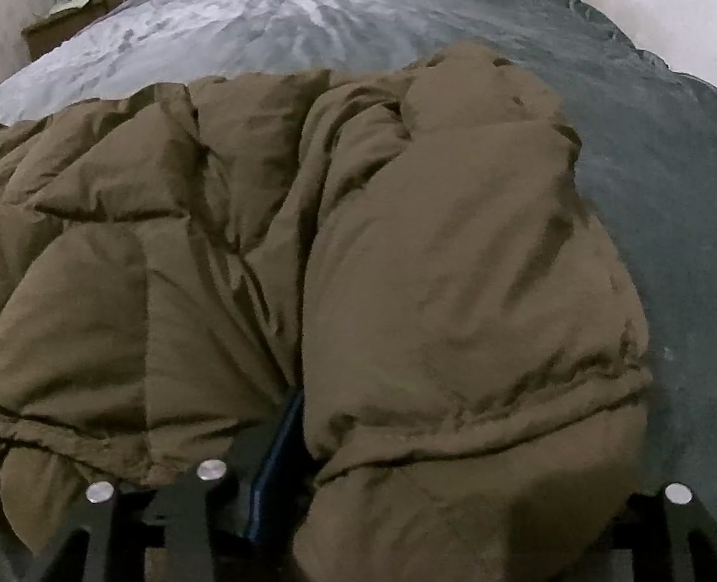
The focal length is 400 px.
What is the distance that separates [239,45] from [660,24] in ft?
3.403

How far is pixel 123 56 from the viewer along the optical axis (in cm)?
59.7

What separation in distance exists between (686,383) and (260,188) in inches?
10.26

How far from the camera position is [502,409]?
7.1 centimetres

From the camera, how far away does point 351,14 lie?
69.4 centimetres

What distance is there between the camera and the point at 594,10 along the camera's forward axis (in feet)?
2.818

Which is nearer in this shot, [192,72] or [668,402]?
[668,402]

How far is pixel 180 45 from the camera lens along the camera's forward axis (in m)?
0.602

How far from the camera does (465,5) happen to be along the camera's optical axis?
808 mm

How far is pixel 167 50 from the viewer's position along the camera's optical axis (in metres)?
0.587

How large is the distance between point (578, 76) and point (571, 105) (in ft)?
0.482

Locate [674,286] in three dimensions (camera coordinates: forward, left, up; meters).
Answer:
(0.226, -0.232, 0.004)

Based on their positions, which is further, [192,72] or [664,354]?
[192,72]

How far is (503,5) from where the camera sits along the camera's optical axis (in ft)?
2.788

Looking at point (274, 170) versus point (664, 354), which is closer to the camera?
point (274, 170)

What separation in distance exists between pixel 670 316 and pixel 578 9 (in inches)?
49.14

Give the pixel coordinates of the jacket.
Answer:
[322, 287]

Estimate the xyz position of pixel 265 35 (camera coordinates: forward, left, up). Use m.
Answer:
(0.604, 0.179, 0.464)
